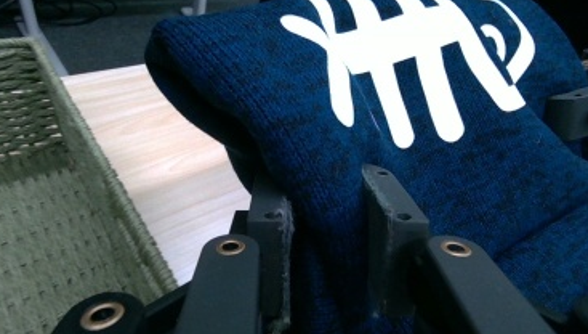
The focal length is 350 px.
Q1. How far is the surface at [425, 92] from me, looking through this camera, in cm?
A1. 13 cm

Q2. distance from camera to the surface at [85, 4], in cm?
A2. 174 cm

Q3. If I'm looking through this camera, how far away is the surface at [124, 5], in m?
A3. 1.83 m

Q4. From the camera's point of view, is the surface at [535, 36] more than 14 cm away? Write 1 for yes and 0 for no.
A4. 1

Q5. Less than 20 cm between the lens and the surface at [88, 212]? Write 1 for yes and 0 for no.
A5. 0

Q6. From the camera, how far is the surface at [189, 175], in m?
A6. 0.37 m

